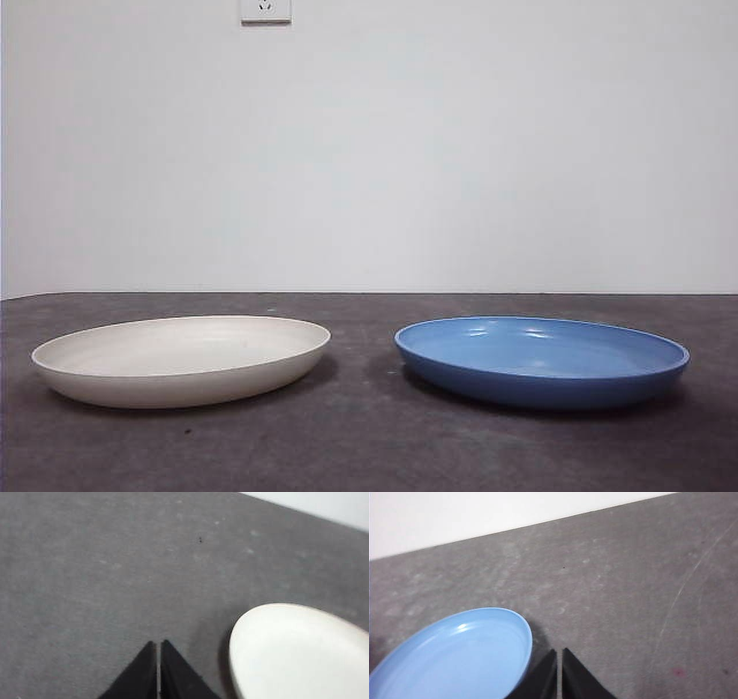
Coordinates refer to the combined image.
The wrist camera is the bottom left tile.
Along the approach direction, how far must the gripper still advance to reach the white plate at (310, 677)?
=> Something like 5.9 inches.
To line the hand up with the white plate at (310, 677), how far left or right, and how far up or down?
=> 5.4 inches to the right and 5.1 inches down, roughly.
